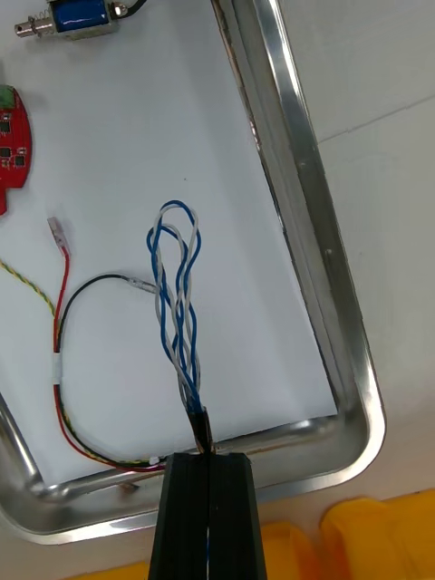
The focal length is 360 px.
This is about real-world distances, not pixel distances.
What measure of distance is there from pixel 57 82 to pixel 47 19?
0.03 metres

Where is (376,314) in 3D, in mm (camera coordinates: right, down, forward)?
(101, 15, 216)

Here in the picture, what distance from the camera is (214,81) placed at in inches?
7.43

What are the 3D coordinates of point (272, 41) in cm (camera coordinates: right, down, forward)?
(2.8, -11.0, 15.6)

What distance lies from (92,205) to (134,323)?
7.5 centimetres

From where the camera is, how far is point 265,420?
23.4 cm

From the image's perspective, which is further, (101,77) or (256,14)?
(101,77)

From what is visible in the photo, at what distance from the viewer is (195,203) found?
0.670 feet

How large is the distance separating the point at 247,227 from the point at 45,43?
147mm

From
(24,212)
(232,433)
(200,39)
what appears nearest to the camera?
(200,39)

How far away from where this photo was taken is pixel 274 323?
0.22 meters

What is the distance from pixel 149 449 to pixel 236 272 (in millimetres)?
138

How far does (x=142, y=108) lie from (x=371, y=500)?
29.0 cm

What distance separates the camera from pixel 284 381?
22.7 centimetres

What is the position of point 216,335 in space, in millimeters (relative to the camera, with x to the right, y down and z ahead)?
(4, 29, 222)

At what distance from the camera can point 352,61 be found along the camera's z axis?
183 mm

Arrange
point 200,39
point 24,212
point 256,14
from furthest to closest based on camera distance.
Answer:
point 24,212, point 200,39, point 256,14

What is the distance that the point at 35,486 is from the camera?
0.25 m

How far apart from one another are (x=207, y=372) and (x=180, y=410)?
3.3 centimetres

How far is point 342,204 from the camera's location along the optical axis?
7.92 inches

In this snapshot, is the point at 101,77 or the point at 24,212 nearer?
the point at 101,77

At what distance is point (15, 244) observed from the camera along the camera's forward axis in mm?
217
